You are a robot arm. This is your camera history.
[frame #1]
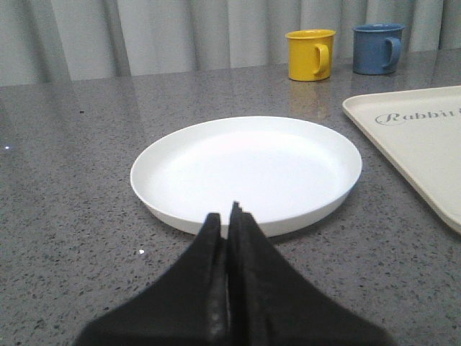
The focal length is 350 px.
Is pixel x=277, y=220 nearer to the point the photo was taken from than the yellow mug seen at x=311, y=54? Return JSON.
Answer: {"value": true}
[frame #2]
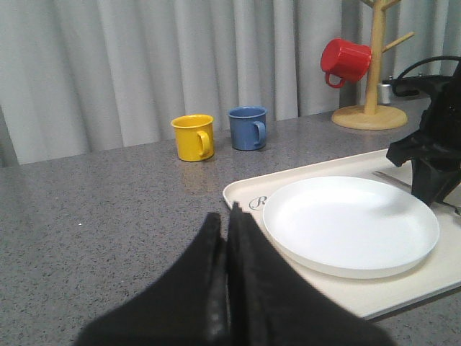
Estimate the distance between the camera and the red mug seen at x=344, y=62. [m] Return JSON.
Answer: {"value_m": 0.673}
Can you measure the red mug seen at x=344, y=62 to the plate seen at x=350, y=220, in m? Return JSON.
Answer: {"value_m": 0.370}
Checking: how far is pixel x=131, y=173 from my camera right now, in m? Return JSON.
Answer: {"value_m": 0.609}
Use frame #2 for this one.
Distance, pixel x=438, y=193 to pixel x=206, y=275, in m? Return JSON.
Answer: {"value_m": 0.412}
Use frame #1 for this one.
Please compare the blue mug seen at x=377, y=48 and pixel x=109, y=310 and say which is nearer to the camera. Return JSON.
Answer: {"value": "pixel x=109, y=310"}
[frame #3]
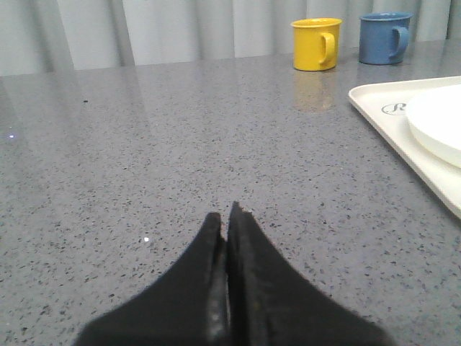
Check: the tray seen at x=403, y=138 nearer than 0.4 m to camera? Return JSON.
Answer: {"value": true}
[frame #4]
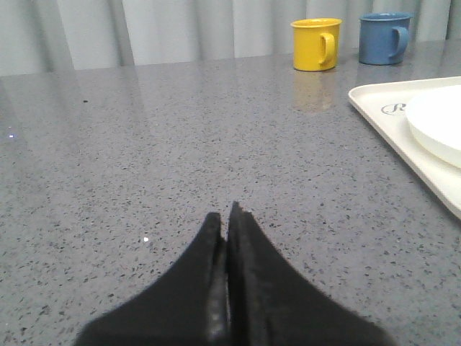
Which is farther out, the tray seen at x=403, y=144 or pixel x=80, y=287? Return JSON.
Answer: {"value": "tray seen at x=403, y=144"}
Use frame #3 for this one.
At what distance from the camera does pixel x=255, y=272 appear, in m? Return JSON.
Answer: {"value_m": 0.079}
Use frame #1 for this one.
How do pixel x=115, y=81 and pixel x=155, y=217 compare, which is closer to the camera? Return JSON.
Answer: {"value": "pixel x=155, y=217"}
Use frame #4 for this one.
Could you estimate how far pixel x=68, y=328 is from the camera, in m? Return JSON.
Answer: {"value_m": 0.171}
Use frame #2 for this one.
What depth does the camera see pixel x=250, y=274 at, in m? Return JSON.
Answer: {"value_m": 0.079}
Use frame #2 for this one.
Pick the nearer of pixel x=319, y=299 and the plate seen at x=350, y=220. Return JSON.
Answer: {"value": "pixel x=319, y=299"}
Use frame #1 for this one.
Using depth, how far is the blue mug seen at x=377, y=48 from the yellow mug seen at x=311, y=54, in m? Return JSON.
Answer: {"value_m": 0.101}
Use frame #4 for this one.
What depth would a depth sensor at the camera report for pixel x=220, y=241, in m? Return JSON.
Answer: {"value_m": 0.106}
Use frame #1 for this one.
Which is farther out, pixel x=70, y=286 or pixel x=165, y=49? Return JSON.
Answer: {"value": "pixel x=165, y=49"}
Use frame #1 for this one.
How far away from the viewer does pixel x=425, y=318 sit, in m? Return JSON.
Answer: {"value_m": 0.165}
